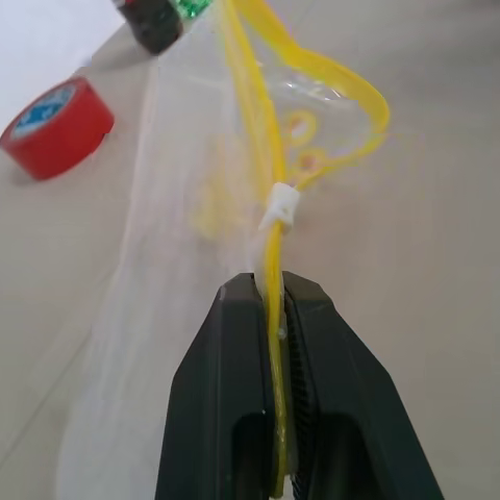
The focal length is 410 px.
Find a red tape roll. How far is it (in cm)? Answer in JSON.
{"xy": [66, 122], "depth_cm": 37.0}
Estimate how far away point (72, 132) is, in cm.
37.6
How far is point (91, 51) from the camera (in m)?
0.67
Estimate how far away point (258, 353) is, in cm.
6.6
